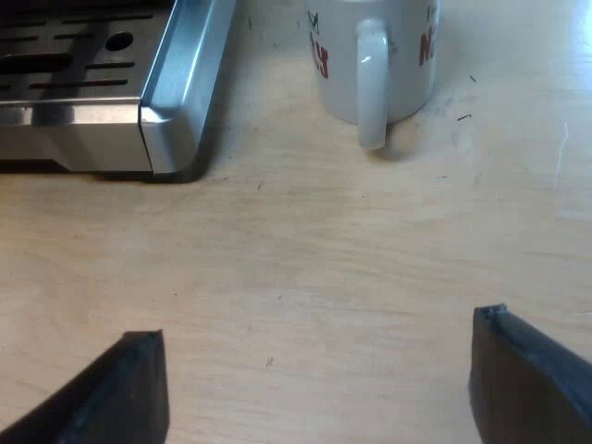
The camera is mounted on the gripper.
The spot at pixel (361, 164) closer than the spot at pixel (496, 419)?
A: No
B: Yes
A: No
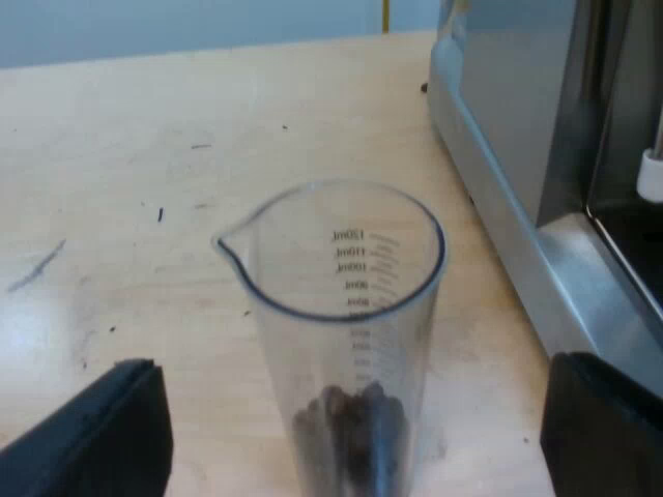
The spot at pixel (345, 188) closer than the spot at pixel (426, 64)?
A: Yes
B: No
A: Yes
